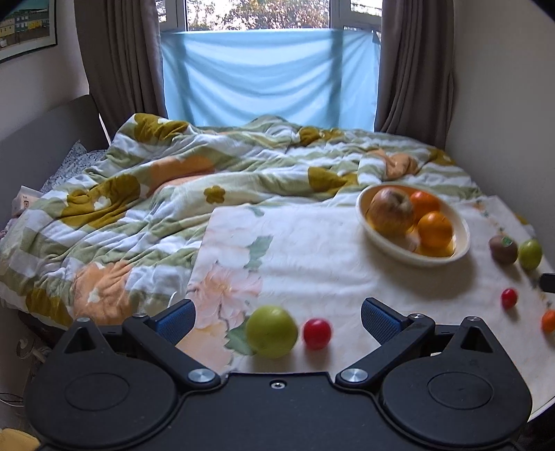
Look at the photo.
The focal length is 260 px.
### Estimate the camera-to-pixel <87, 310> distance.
approximately 48.9 cm

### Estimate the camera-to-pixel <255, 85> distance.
approximately 130.2 cm

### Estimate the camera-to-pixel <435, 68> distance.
approximately 99.4 cm

